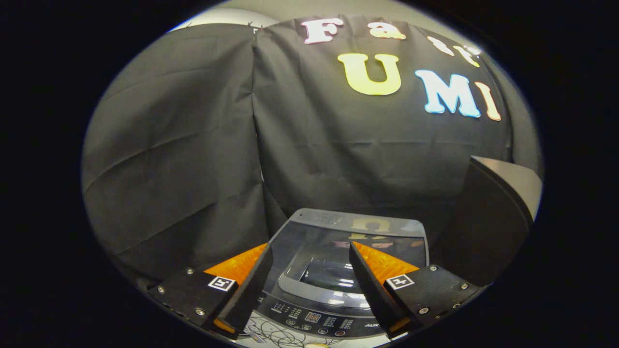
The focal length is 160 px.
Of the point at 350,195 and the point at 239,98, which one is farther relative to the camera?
the point at 350,195

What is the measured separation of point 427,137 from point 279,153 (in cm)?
75.6

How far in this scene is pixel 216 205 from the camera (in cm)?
61.4

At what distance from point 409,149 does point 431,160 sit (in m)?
0.147

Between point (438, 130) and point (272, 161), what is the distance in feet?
2.891

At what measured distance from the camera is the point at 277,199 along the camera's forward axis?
88.9cm

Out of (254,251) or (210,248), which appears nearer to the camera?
(254,251)

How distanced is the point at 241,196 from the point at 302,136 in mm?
449

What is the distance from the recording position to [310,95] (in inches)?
26.40

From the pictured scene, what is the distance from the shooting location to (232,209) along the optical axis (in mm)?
679

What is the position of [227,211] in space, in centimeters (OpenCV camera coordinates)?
(-40.8, 17.1, 65.5)

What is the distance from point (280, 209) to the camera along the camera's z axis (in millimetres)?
909

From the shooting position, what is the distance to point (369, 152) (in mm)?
721

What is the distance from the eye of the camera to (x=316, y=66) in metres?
0.596

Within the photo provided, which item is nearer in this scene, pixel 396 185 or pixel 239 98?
pixel 239 98

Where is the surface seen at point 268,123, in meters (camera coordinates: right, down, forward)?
(-0.220, -0.316, 0.708)

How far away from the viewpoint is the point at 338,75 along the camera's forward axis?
610mm
